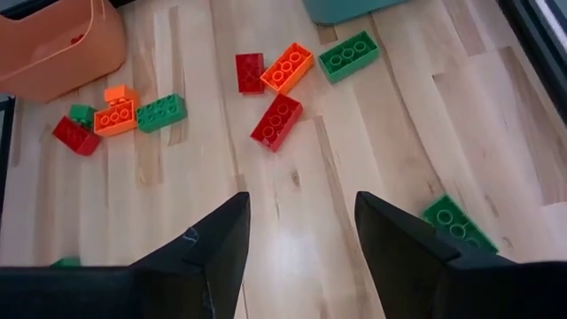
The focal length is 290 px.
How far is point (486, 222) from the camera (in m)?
0.278
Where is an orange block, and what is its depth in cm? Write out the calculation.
Location: (292, 65)
Edges: (270, 87), (306, 49)
Size in the image = sqrt((306 - 270)^2 + (87 - 49)^2) = 52 px
Real size: about 6.4 cm
Distance from the camera = focal length * real size / size in the image = 290 * 6.4 / 52 = 35.7 cm
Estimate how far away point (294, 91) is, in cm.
36.7
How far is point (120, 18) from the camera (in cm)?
48.2
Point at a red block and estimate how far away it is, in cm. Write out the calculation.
Location: (270, 132)
Edges: (262, 144), (292, 99)
Size in the image = sqrt((292 - 262)^2 + (144 - 99)^2) = 54 px
Real size: about 6.3 cm
Distance from the camera = focal length * real size / size in the image = 290 * 6.3 / 54 = 33.8 cm
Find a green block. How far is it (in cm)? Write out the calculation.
Location: (353, 54)
Edges: (341, 42), (357, 70)
Size in the image = sqrt((357 - 341)^2 + (70 - 42)^2) = 32 px
Real size: about 3.8 cm
Distance from the camera = focal length * real size / size in the image = 290 * 3.8 / 32 = 34.4 cm
